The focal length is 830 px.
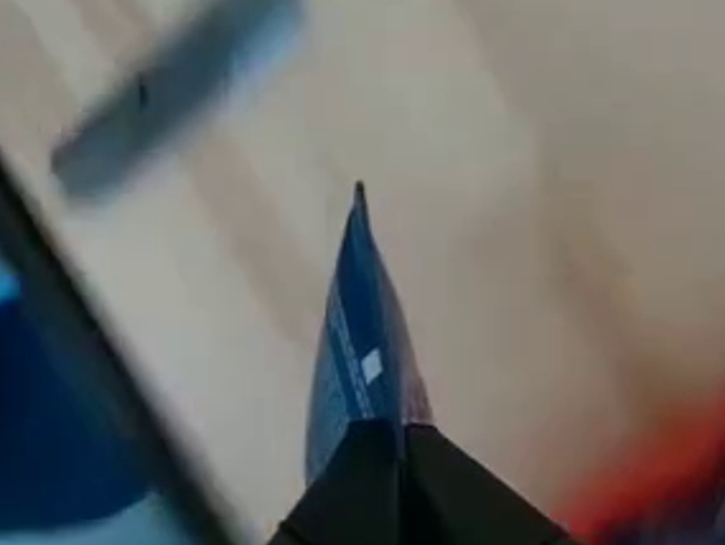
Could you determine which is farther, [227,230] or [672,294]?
[227,230]

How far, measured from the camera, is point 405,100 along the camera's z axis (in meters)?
0.288

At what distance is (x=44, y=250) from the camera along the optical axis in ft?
1.133

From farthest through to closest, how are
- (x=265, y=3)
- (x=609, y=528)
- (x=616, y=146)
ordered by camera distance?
(x=265, y=3), (x=616, y=146), (x=609, y=528)

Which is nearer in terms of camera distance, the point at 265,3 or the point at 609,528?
the point at 609,528

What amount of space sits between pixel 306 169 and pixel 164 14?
7.9cm

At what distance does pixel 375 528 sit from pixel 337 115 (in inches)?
9.28

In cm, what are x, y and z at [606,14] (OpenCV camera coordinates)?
(7.5, -7.9, 26.4)

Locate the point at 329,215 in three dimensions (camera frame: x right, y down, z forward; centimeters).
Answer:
(-1.2, -2.0, 30.4)

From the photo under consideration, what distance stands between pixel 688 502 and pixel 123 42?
0.253 metres

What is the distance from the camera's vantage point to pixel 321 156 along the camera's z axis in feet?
0.985

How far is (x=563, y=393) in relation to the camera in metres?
0.288

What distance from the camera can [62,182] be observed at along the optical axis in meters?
0.337

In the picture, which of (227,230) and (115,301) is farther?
(115,301)

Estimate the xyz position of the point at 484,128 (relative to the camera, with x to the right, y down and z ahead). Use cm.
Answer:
(4.0, -4.7, 28.1)

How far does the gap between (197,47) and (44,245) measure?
10.9cm

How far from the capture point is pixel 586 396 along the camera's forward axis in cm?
28.6

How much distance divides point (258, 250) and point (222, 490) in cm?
10.4

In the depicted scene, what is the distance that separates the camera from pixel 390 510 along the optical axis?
0.079 metres

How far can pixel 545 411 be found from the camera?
29.1cm

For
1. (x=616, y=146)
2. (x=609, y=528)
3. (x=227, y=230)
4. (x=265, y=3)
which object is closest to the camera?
(x=609, y=528)

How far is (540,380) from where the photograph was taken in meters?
0.290
